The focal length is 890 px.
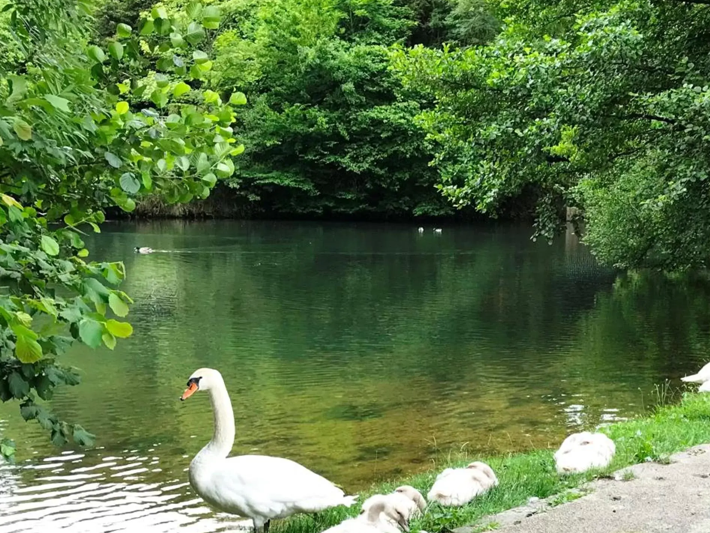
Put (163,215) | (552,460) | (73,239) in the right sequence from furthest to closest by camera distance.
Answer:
(163,215) > (552,460) > (73,239)

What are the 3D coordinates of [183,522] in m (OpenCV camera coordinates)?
(-1.81, 2.70, 9.31)

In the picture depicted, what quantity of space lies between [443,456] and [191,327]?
455 inches

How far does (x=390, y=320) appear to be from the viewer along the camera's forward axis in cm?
2339

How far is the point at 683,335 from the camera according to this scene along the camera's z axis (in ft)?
68.0

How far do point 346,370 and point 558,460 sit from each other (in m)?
9.24

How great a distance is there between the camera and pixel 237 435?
1246 centimetres

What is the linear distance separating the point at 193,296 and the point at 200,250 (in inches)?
596

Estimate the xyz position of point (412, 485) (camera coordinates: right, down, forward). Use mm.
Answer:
(573, 2180, 8699)

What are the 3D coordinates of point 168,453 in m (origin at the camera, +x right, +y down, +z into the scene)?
(-2.47, 2.48, 11.76)

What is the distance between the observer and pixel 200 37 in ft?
15.6

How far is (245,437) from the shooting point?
1244cm

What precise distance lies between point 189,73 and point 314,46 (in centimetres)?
5566

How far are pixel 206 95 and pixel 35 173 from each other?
0.99 m

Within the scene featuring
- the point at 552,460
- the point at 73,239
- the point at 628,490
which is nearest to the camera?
the point at 73,239

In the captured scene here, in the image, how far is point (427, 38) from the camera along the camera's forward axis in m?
65.5

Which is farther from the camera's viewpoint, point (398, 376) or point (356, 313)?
point (356, 313)

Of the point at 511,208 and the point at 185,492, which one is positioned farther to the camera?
the point at 511,208

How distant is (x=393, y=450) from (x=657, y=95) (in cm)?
827

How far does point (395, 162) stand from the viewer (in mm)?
62348

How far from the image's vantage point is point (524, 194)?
63518 mm

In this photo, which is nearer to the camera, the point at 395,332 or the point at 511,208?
the point at 395,332

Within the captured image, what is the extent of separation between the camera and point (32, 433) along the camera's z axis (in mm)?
12711
